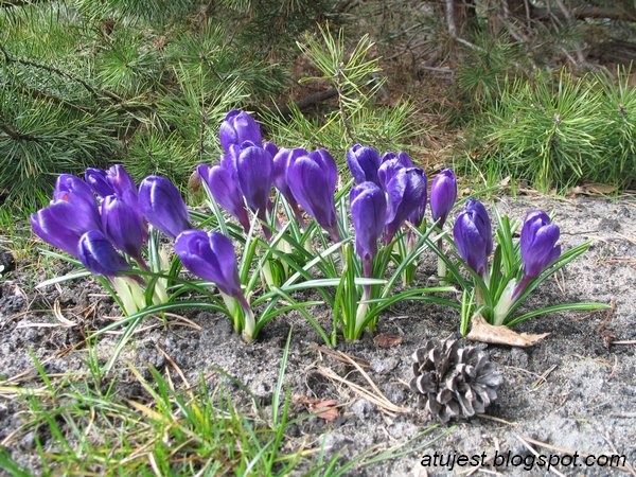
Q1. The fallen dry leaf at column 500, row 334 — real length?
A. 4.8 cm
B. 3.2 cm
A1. A.

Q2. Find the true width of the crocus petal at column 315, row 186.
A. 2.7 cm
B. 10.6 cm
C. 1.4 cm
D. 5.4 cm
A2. A.

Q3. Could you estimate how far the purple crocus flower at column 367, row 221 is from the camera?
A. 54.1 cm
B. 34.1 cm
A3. A.

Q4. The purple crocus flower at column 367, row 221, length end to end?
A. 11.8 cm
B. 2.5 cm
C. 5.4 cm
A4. C.

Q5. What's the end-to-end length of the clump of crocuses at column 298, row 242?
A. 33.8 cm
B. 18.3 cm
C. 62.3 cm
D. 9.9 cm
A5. A.

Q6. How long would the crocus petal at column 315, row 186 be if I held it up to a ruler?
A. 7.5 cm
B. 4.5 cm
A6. B.

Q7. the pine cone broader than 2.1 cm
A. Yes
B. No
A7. A.

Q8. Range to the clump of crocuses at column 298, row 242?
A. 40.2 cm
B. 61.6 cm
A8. B.

